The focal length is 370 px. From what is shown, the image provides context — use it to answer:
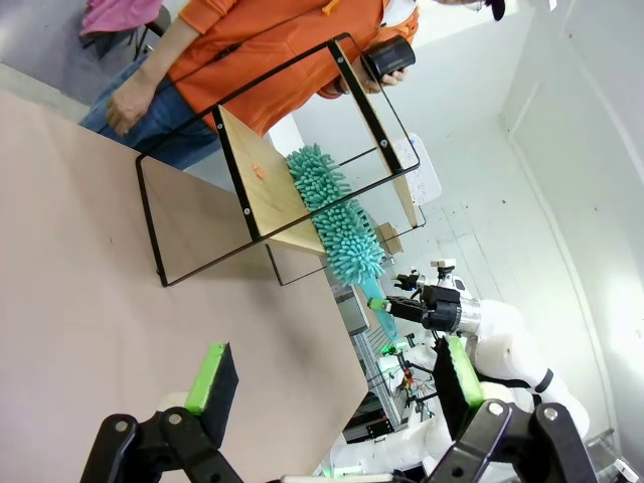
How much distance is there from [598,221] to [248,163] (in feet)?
9.959

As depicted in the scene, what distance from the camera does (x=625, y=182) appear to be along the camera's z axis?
179.9cm

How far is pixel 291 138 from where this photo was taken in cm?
167.5

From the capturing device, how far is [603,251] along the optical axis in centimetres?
245.0

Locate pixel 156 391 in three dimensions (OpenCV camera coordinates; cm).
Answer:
(-18.8, 16.5, 36.3)

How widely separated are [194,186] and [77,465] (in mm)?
516

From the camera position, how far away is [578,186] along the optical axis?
8.236 ft

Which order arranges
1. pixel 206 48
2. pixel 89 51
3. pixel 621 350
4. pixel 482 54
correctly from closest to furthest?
1. pixel 206 48
2. pixel 89 51
3. pixel 482 54
4. pixel 621 350

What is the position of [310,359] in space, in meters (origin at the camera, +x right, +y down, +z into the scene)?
(-0.027, 0.257, 0.804)

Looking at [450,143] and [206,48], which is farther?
[450,143]

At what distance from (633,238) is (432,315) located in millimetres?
2378

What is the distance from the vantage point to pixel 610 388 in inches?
115.53

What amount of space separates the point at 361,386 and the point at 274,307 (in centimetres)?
48.3

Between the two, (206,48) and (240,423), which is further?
(206,48)

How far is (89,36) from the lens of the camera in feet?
5.083

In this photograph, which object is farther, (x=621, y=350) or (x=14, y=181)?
(x=621, y=350)

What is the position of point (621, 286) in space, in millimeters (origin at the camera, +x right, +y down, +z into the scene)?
(2488, 328, 2288)

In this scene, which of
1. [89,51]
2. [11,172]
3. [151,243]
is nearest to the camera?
[11,172]

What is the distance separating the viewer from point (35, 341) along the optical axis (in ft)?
0.804

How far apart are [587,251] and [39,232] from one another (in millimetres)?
3705

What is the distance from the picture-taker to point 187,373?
16.78 inches

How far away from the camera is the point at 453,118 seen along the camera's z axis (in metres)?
3.208

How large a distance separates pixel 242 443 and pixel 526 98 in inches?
131.02
